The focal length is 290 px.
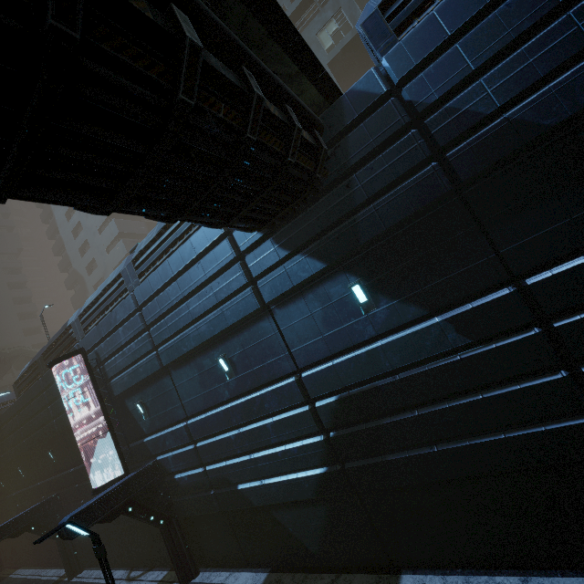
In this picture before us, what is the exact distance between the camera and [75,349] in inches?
621

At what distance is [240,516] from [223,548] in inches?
82.9

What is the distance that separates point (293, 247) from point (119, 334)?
993 cm

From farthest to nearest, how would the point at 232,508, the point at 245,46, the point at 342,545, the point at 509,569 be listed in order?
the point at 232,508, the point at 342,545, the point at 509,569, the point at 245,46

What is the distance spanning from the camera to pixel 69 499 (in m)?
18.1

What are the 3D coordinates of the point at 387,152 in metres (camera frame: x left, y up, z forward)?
(-2.28, 3.33, 6.98)

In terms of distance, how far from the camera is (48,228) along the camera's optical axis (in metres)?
45.8

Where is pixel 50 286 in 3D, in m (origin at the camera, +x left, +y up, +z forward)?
(63.23, 1.55, 76.50)

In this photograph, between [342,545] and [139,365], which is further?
[139,365]

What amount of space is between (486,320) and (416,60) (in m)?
5.95

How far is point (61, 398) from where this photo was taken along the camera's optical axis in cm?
1720

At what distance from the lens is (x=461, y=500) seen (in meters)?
7.15

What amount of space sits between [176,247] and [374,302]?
7980mm

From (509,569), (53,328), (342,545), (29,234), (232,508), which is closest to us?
(509,569)

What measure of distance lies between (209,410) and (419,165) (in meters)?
11.0

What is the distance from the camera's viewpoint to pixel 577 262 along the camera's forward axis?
5.55 metres

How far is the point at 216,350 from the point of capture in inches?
424

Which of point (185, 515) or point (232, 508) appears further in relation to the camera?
point (185, 515)

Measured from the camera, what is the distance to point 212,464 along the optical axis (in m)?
11.5

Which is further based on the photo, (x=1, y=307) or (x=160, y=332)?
(x=1, y=307)

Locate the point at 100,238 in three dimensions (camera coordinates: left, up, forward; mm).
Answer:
(25451, 7107, 38875)

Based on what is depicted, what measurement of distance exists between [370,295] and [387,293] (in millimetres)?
451

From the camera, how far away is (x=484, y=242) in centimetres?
638
